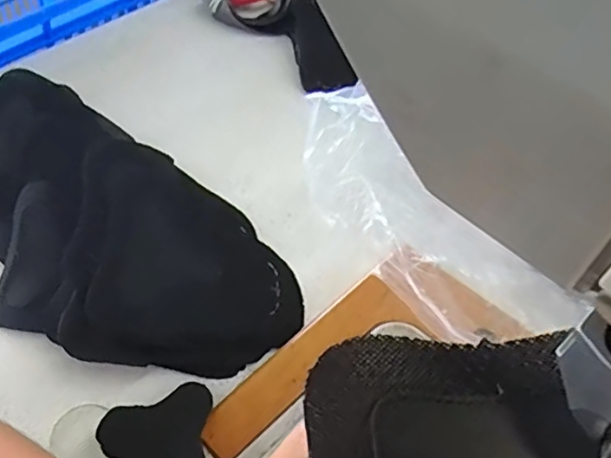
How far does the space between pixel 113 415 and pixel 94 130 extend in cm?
19.8

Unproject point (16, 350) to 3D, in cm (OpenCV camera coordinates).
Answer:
(-19.4, 8.1, 35.5)

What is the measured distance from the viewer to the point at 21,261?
1.240 ft

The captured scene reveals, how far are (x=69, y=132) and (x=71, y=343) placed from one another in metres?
0.161

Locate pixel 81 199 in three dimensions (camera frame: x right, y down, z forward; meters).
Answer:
(-0.151, -0.020, 0.373)

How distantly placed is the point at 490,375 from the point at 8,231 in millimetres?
353

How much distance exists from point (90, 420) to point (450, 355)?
0.252 meters

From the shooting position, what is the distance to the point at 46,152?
1.326ft

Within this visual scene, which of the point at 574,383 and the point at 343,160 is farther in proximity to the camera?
the point at 343,160

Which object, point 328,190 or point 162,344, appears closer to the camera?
point 162,344

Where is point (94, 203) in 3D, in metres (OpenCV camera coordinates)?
(-0.141, -0.018, 0.369)

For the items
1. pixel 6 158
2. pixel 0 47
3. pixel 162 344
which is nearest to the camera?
pixel 162 344

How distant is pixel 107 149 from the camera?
38.9 centimetres

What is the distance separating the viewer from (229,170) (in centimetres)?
50.9

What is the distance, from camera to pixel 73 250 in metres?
0.364

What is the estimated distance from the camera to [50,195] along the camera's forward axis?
38.8 centimetres

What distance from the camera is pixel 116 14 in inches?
26.86

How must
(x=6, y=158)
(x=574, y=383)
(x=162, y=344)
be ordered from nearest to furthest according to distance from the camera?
1. (x=574, y=383)
2. (x=162, y=344)
3. (x=6, y=158)

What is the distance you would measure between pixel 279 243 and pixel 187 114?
0.587 ft

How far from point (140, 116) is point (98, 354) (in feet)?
0.912

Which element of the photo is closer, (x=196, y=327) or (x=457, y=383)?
(x=457, y=383)

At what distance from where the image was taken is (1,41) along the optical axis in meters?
0.563

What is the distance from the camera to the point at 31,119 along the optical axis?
0.421 meters
